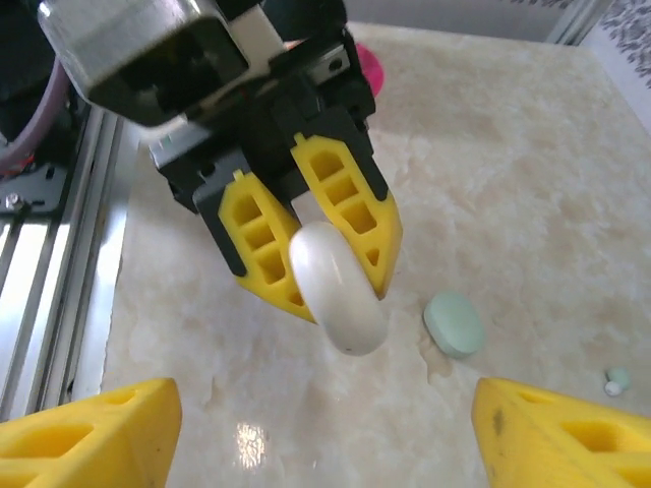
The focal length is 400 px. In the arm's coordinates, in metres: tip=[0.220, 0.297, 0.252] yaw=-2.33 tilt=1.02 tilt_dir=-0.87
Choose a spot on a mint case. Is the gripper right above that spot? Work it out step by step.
Mint case: at (453, 323)
Going straight down, the gripper lands at: (267, 467)
Error right in the image ≈ 0.153 m
Error up in the image ≈ 0.112 m
Image right, in the arm's axes = (cos(yaw), sin(yaw)) = (cos(-2.33), sin(-2.33)) = (-0.688, -0.725)
Image up, in the arm's axes = (-sin(yaw), cos(yaw)) = (0.725, -0.688)
Move = error right × image right + error up × image up = 0.153 × (-0.688, -0.725) + 0.112 × (0.725, -0.688) = (-0.024, -0.188) m
Goal = tip + move = (0.220, 0.297) + (-0.024, -0.188) = (0.196, 0.109) m
Distance to move = √((-0.024)² + (-0.188)²) = 0.190 m
Lined up (within 0.02 m)? 0.190 ≥ 0.02, so no
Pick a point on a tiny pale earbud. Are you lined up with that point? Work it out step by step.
Tiny pale earbud: at (615, 381)
Going straight down, the gripper lands at: (267, 467)
Error right in the image ≈ 0.317 m
Error up in the image ≈ 0.072 m
Image right, in the arm's axes = (cos(yaw), sin(yaw)) = (cos(-2.33), sin(-2.33)) = (-0.688, -0.725)
Image up, in the arm's axes = (-sin(yaw), cos(yaw)) = (0.725, -0.688)
Move = error right × image right + error up × image up = 0.317 × (-0.688, -0.725) + 0.072 × (0.725, -0.688) = (-0.166, -0.279) m
Goal = tip + move = (0.220, 0.297) + (-0.166, -0.279) = (0.054, 0.018) m
Distance to move = √((-0.166)² + (-0.279)²) = 0.325 m
Lined up (within 0.02 m)? 0.325 ≥ 0.02, so no
